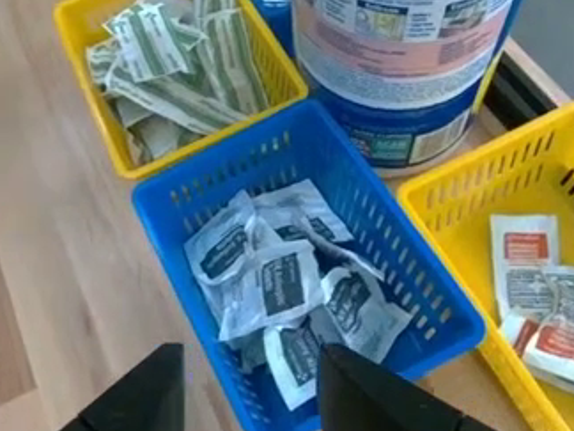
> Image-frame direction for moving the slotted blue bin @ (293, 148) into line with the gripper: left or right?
left
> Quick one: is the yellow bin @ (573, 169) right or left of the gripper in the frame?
right
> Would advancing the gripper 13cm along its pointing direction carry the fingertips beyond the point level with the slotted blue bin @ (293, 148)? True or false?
false
